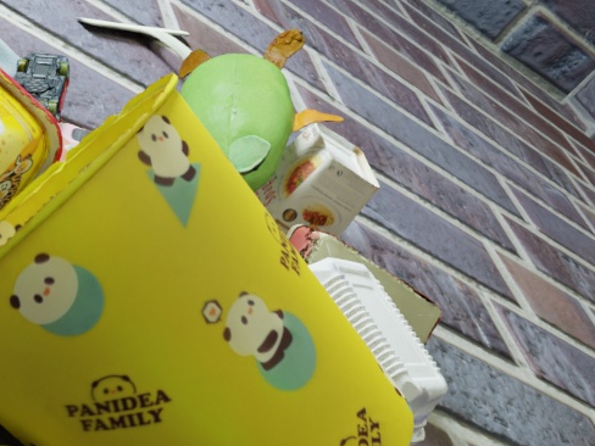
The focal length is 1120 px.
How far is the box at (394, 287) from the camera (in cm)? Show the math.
Endpoints: (294, 228), (435, 328)
Actual size ≈ 16.9 cm
Size in pixels = √((435 - 294)² + (328 - 228)²) = 173 px
Depth = focal length · actual size / size in pixels = 1120 · 16.9 / 173 = 109.4 cm
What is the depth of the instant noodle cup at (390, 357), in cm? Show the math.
Endpoints: (319, 260), (424, 437)
Actual size ≈ 17.3 cm
Size in pixels = √((424 - 319)² + (437 - 260)²) = 206 px
Depth = focal length · actual size / size in pixels = 1120 · 17.3 / 206 = 94.1 cm
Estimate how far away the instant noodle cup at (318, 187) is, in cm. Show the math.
Endpoints: (352, 143), (287, 235)
Actual size ≈ 12.3 cm
Size in pixels = √((352 - 287)² + (235 - 143)²) = 113 px
Depth = focal length · actual size / size in pixels = 1120 · 12.3 / 113 = 121.9 cm
